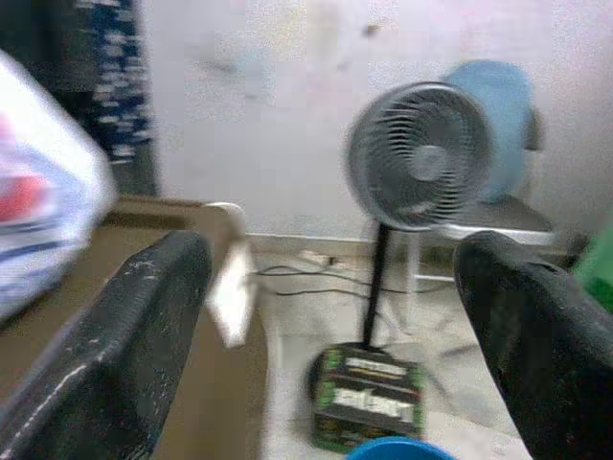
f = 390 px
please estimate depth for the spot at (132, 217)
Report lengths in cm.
37.1 centimetres

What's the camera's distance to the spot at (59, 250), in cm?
26.5 centimetres

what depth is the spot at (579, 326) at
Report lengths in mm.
61 millimetres

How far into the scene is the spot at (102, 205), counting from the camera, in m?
0.364 metres

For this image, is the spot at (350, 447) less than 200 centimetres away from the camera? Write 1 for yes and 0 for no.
1

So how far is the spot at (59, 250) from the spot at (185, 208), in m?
0.133 metres

